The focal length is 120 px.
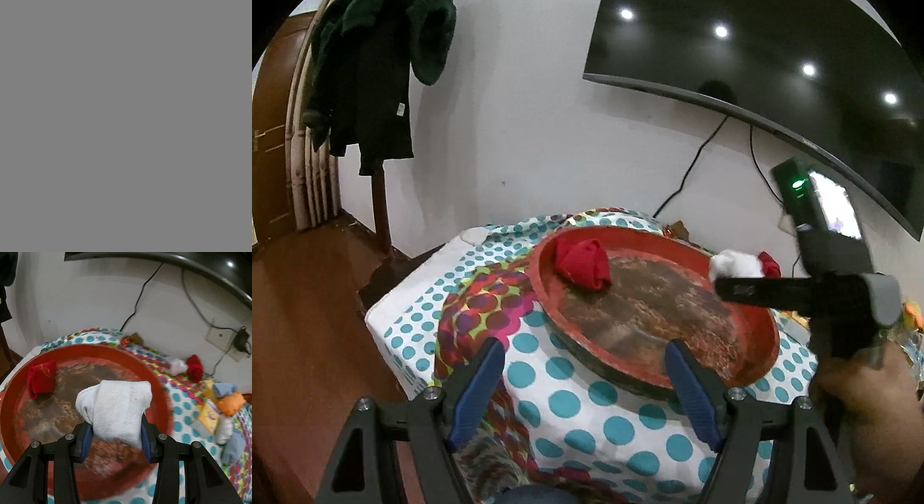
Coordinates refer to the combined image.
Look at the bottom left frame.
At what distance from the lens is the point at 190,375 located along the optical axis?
1.063ft

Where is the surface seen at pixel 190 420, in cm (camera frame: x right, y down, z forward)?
(14.7, 9.2, 22.8)

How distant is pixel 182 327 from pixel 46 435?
454 mm

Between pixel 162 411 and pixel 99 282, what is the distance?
461 mm

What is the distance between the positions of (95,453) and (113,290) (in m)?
0.467

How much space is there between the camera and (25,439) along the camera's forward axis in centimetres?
12.7

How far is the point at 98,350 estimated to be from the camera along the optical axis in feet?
1.007

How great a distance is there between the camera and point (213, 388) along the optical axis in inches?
10.49

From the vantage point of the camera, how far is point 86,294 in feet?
1.239

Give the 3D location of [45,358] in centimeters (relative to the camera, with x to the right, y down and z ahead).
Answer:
(-19.6, -5.1, 24.5)

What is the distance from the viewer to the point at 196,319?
0.300 m

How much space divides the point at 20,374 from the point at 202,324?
0.517 m

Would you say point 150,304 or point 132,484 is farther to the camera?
point 150,304

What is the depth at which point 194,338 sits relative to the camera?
1.114ft

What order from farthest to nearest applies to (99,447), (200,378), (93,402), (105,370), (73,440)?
(200,378) > (105,370) > (99,447) > (93,402) > (73,440)

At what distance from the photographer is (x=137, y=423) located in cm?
9.4

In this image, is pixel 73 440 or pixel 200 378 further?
pixel 200 378
